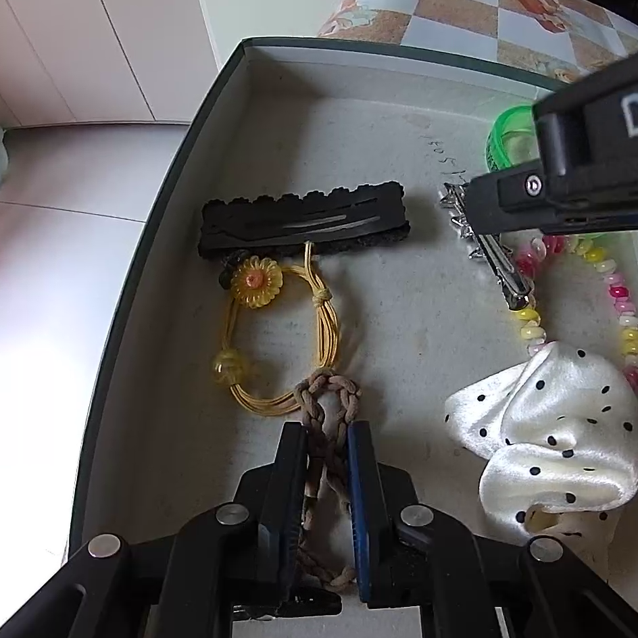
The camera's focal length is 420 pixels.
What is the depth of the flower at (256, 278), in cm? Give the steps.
True size: about 1.8 cm
Edge pixels: (252, 307), (260, 257)
Size in pixels = sqrt((260 - 252)^2 + (307 - 257)^2) = 51 px
Depth = focal length * true size / size in pixels = 420 * 1.8 / 51 = 14.8 cm
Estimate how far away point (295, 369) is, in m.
0.14
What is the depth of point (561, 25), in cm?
24.1
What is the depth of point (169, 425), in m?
0.13
